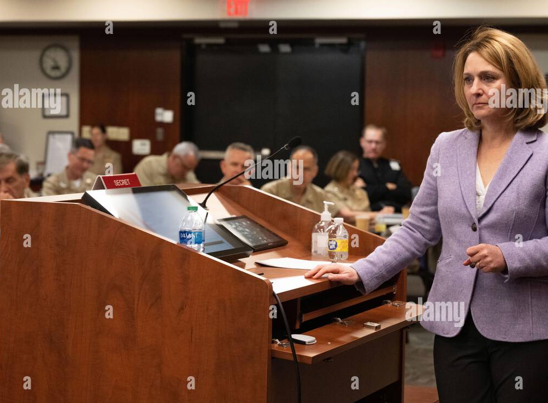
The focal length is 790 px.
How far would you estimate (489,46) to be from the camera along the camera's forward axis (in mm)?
1957

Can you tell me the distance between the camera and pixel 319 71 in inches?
355

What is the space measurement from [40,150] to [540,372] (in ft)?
28.3

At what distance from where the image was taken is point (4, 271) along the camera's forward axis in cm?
246

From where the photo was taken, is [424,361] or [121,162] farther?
[121,162]

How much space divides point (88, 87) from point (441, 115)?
4.15 m

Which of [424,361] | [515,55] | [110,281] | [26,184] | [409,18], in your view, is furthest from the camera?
[409,18]

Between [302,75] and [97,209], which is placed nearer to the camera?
[97,209]

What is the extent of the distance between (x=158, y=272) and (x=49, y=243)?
0.39 m

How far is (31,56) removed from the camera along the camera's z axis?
31.8 feet

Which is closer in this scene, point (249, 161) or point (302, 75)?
point (249, 161)

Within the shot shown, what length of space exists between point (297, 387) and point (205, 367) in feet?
1.16

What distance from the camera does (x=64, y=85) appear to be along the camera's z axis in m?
9.57

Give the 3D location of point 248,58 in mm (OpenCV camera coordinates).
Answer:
(-292, -1662, 9199)

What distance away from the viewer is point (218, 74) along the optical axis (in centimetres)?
923

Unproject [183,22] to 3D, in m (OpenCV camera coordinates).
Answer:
(-0.99, -1.96, 8.71)

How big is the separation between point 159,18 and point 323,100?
2.08 metres

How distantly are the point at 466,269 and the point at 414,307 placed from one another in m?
0.80

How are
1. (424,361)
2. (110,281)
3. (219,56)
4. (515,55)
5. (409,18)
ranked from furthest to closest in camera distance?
1. (219,56)
2. (409,18)
3. (424,361)
4. (110,281)
5. (515,55)

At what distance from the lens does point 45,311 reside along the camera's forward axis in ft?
7.87

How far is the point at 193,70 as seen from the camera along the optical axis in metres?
9.30

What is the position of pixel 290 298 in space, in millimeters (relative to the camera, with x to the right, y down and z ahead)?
(47, 277, 2262)

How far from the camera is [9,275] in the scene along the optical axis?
96.9 inches
